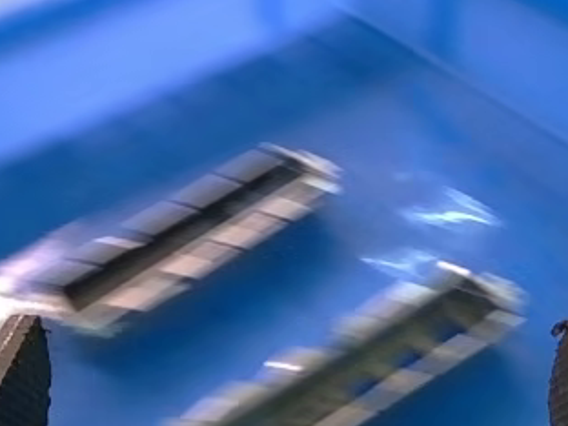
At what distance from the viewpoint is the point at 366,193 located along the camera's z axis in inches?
14.13

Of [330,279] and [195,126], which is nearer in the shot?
[330,279]

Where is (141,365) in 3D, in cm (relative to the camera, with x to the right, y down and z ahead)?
(-5.4, 5.7, 29.3)

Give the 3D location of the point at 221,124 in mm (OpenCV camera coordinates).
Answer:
(-32, -43, 403)

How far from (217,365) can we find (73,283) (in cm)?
6.3

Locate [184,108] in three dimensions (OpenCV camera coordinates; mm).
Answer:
(-51, -53, 415)

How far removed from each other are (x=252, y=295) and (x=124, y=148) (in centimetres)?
12.1

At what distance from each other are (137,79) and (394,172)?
0.14 meters

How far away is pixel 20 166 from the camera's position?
0.39 metres

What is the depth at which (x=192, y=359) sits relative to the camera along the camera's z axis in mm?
294

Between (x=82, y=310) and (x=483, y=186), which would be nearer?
(x=82, y=310)

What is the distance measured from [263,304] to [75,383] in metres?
0.08

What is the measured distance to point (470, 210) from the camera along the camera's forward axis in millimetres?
347

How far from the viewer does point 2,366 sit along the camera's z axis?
12.6 centimetres

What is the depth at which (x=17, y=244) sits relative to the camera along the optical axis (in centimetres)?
34.4

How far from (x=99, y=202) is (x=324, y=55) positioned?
0.15 m

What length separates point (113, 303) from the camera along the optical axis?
0.955 feet

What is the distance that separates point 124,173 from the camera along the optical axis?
1.245ft

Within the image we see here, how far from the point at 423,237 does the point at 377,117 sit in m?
0.09

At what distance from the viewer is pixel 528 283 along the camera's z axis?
0.32 m
